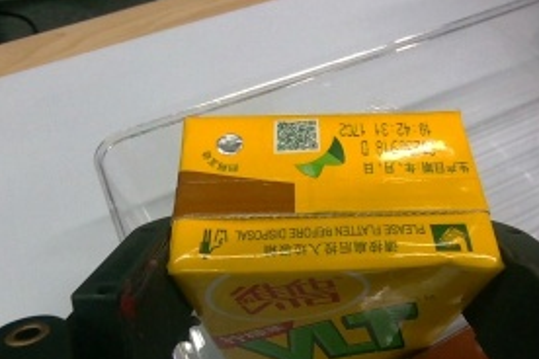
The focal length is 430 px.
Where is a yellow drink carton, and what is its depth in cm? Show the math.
Pixel: (334, 256)
Opposite edges: (172, 249), (494, 243)
Size in pixels = sqrt((494 - 172)**2 + (249 - 243)**2) = 322 px
Real size ~ 5.6 cm
Distance from the camera = focal length * real size / size in pixels = 430 * 5.6 / 322 = 7.5 cm
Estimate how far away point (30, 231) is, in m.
0.22
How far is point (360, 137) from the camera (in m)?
0.08
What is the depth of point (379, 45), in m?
0.29
